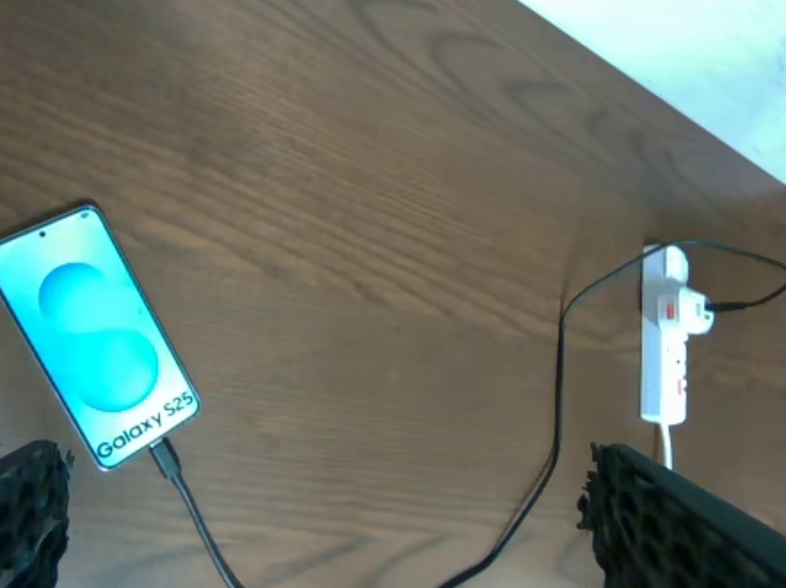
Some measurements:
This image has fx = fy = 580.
> After a horizontal flip of the picture, would the white adapter sit further to the left or right than the phone?
left
> Suppose I mirror this picture across its horizontal axis. Would the white adapter then appear on the right or left?
right
> If the only one of the white adapter and the phone left unmoved is the one nearest the lens, is the white adapter left unmoved?
no
> Would cropping away the right half of the photo leave the phone in it?
yes
